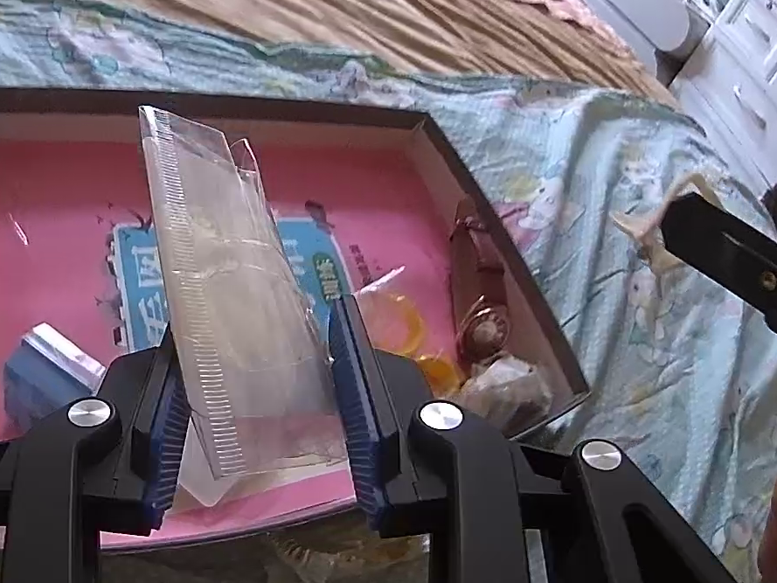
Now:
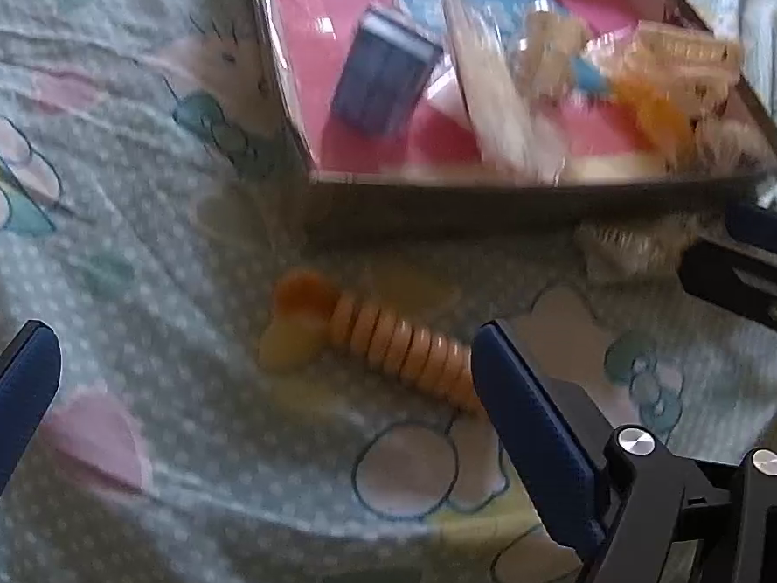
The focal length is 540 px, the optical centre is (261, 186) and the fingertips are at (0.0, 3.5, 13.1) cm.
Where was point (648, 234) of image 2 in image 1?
[334, 551]
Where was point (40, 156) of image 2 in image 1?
out of view
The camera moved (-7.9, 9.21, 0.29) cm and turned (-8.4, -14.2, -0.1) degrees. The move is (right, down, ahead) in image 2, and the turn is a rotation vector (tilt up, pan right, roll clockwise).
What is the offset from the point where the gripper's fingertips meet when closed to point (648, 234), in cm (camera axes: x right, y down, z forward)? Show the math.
Match in image 1: (334, 551)
Lens distortion: too large to triangulate
Depth by eye ≈ 17.5 cm
Right of the camera ≈ 15.5 cm
Down from the camera ≈ 2.0 cm
Offset = (right, down, depth) − fingertips = (15.5, 2.0, 17.5) − (0.0, 3.5, 13.1) = (15.5, -1.5, 4.4) cm
Between the fingers? no
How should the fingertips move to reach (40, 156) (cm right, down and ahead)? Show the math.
Match in image 1: out of view, so can't triangulate
Depth by eye ≈ 19.0 cm
Right of the camera ≈ -8.3 cm
Down from the camera ≈ -1.1 cm
Offset = (right, down, depth) − fingertips = (-8.3, -1.1, 19.0) − (0.0, 3.5, 13.1) = (-8.3, -4.6, 5.9) cm
Between the fingers? no
